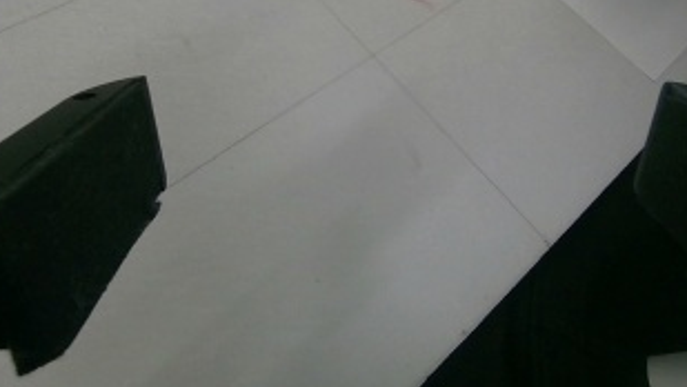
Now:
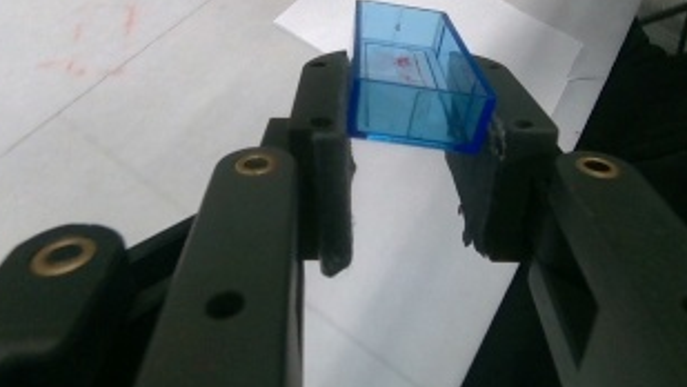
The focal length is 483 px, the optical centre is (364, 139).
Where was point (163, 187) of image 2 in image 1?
[331, 4]
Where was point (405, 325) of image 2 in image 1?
[525, 169]
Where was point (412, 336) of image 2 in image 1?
[529, 180]
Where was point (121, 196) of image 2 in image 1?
[295, 1]
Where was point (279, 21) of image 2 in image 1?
out of view
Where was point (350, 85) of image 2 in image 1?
moved
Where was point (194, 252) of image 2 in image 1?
on the gripper
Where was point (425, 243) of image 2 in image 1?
[554, 111]
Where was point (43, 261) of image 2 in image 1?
on the gripper
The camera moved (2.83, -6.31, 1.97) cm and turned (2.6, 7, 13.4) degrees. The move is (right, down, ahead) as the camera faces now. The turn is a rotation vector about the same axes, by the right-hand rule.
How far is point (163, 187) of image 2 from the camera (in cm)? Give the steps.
Match in image 1: (331, 4)
Lens distortion: small
Without the rotation = (331, 4) rotated by (-2.6, -7, -13.4) degrees = (244, 43)
Parallax in y = 43 - 187 = -144 px
Pixels from centre = 43 - 139 = -96 px
Depth = (focal length · move down - pixels from centre · move ahead) / parallax = (483 · (-6.31) - (-96) · 1.97) / (-144) = (-3047.73 - (-189.12)) / (-144) = -2858.61 / (-144) = 19.9 cm
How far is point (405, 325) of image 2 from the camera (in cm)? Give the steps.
Match in image 1: (525, 169)
Lens distortion: small
Without the rotation = (525, 169) rotated by (-2.6, -7, -13.4) degrees = (467, 159)
Parallax in y = 159 - 325 = -166 px
Pixels from centre = 159 - 139 = 20 px
Depth = (focal length · move down - pixels from centre · move ahead) / parallax = (483 · (-6.31) - 20 · 1.97) / (-166) = (-3047.73 - 39.4) / (-166) = -3087.13 / (-166) = 18.6 cm
